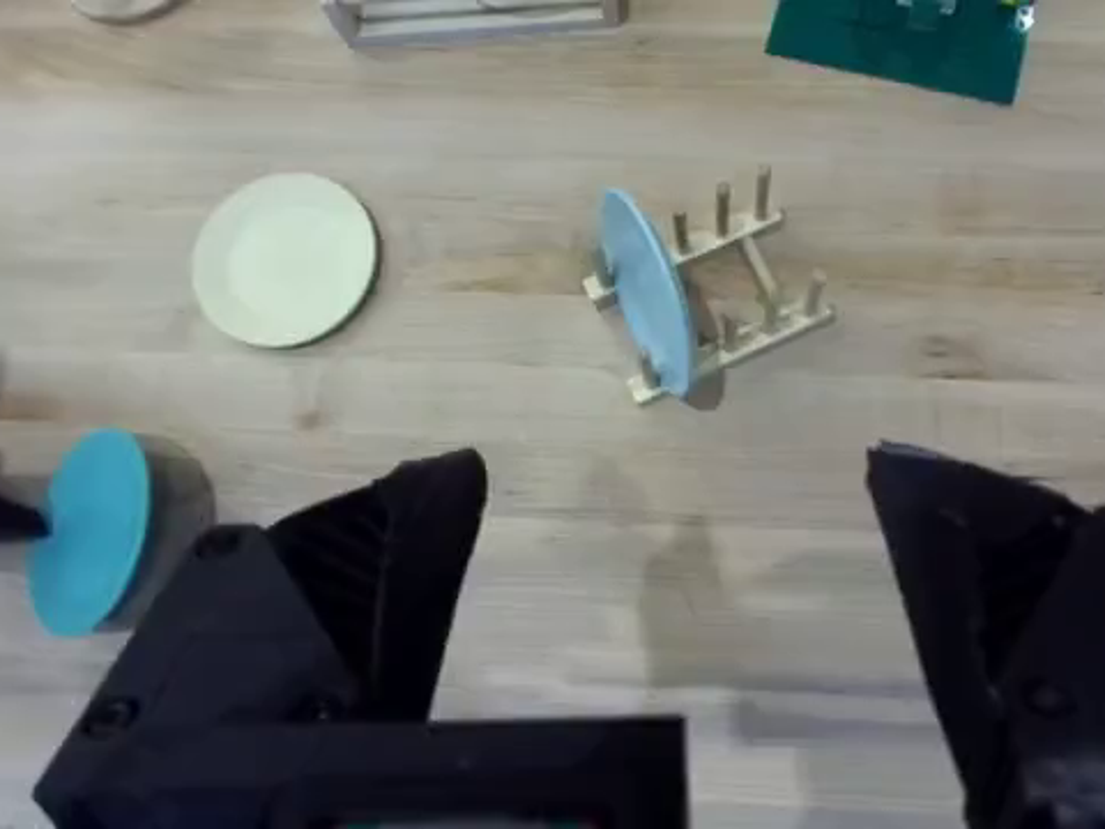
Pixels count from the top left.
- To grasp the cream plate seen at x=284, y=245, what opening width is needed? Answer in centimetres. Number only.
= 11.6
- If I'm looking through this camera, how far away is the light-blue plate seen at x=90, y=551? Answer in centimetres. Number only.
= 47.3
